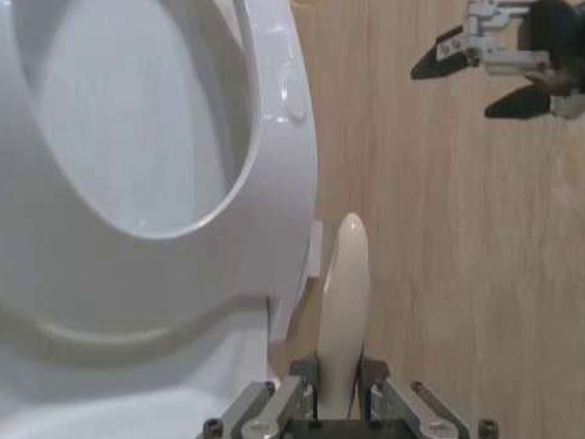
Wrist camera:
- foreground pick, pixel x=300, y=135 vs pixel x=328, y=52: pixel x=300, y=135
- sensor-to-pixel x=190, y=353 distance: 40.0 centimetres
- distance from pixel x=17, y=376 to pixel x=300, y=135: 28.7 centimetres
- camera proximity pixel x=147, y=281 vs pixel x=230, y=38: pixel x=147, y=281
- pixel x=17, y=376 z distance from camera: 30.4 centimetres
- depth reading for pixel x=75, y=362: 33.2 centimetres
